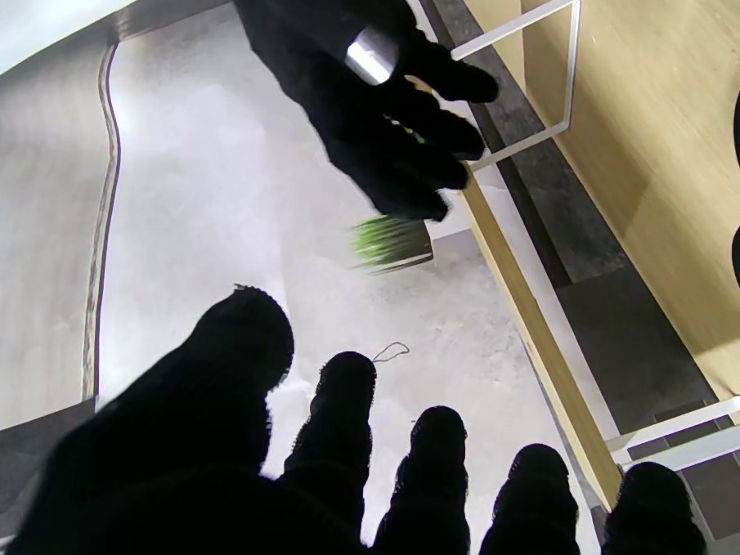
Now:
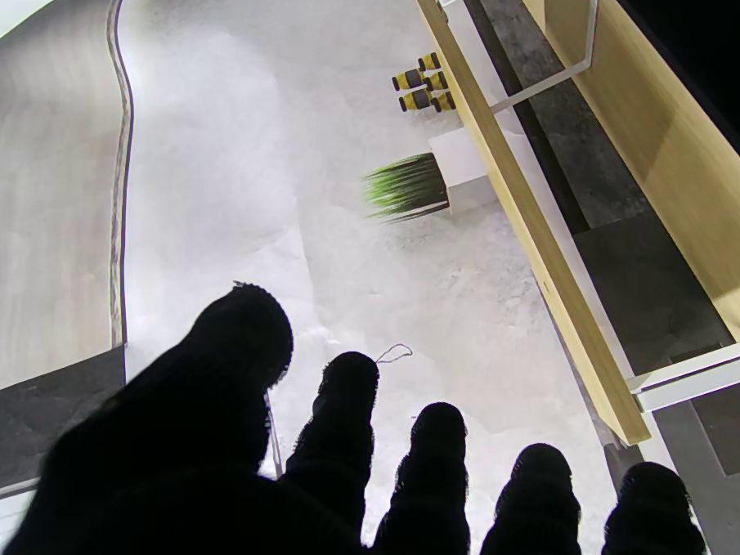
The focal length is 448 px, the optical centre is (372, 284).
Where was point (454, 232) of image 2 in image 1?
[438, 284]
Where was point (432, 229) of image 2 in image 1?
[416, 281]
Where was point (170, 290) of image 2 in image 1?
[148, 339]
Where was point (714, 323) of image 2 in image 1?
[696, 380]
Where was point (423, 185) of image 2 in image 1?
[408, 237]
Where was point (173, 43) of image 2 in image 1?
[164, 93]
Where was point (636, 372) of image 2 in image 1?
[621, 431]
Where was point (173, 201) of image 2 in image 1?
[156, 247]
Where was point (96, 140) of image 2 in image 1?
[80, 184]
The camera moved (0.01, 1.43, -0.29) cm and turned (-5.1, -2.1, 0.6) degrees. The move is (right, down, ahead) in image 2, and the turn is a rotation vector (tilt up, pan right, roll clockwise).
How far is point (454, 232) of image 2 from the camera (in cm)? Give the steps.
In image 1: (438, 284)
Lens distortion: small
Corrected for the turn = (438, 284) rotated by (5.1, 2.1, -0.6) degrees = (455, 243)
Disparity in y = 243 - 232 = 11 px
Pixels from centre = 243 - 284 = -41 px
Depth = (focal length * move down - pixels from centre * move ahead) / disparity = (448 * 1.43 - (-41) * (-0.29)) / 11 = (640.64 - 11.89) / 11 = 628.75 / 11 = 57.2 cm
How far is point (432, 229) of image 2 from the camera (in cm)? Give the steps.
In image 1: (416, 281)
Lens distortion: small
Corrected for the turn = (416, 281) rotated by (5.1, 2.1, -0.6) degrees = (433, 240)
Disparity in y = 240 - 229 = 11 px
Pixels from centre = 240 - 284 = -44 px
Depth = (focal length * move down - pixels from centre * move ahead) / disparity = (448 * 1.43 - (-44) * (-0.29)) / 11 = (640.64 - 12.76) / 11 = 627.88 / 11 = 57.1 cm
